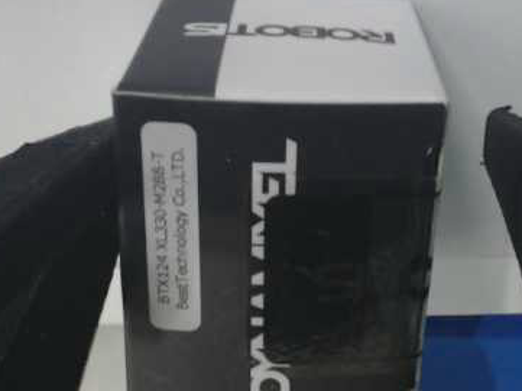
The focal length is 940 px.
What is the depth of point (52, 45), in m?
0.18
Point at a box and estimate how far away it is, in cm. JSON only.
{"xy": [279, 116], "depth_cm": 12.9}
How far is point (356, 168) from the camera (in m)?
0.13
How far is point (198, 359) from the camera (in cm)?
14.6
